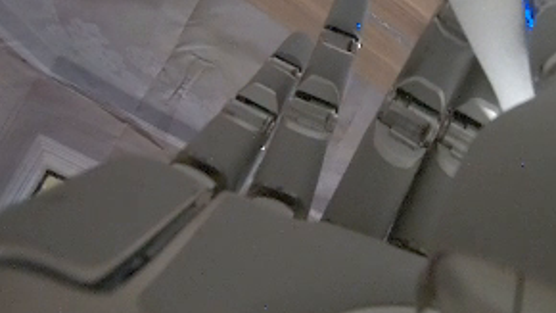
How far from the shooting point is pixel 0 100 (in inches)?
21.48

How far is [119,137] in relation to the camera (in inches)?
22.55

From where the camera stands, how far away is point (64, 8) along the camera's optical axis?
53.9cm

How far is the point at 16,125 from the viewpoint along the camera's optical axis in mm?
553

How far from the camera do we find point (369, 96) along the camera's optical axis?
639mm

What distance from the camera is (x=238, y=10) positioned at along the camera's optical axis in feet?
1.910

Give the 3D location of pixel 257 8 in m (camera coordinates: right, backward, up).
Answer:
(-0.023, -0.579, 0.185)

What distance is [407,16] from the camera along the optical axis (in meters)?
0.312

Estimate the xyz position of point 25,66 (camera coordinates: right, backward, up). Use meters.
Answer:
(-0.272, -0.543, 0.097)

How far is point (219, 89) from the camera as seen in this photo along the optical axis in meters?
0.590

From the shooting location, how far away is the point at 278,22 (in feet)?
1.906

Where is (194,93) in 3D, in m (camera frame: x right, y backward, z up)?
(-0.101, -0.584, 0.078)
